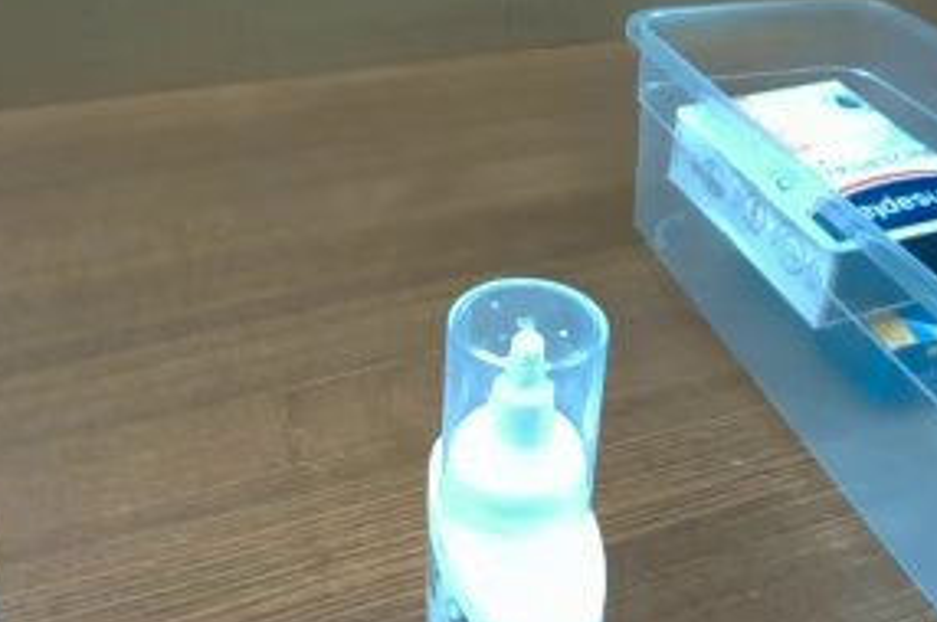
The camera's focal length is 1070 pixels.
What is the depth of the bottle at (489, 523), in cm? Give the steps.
Actual size ≈ 3.0 cm
Edge pixels: (429, 522), (593, 526)
Size in the image = √((593 - 429)² + (526 - 522)²) = 164 px
Distance = focal length × actual size / size in the image = 1070 × 3.0 / 164 = 19.6 cm
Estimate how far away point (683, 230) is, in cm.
44.1
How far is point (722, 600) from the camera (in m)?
0.310
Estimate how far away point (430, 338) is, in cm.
41.3
